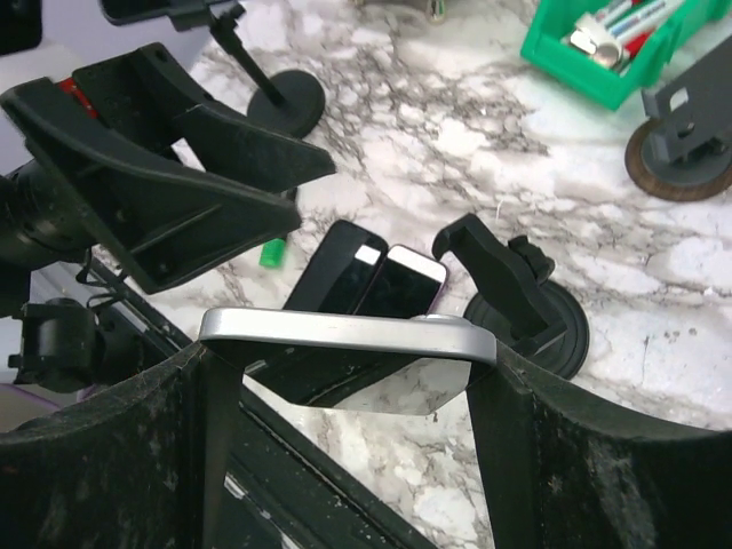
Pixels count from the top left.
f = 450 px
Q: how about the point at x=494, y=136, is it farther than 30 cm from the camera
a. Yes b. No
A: a
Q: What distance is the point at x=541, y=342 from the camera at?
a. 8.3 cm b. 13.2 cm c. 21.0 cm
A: c
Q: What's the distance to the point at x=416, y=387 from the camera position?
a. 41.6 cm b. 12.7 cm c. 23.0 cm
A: b
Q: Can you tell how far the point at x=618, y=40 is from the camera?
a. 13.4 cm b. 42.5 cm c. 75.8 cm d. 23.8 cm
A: b
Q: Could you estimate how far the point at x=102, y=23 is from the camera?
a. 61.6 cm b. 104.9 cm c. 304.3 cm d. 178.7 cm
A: a
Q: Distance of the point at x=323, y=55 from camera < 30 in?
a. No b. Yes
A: b
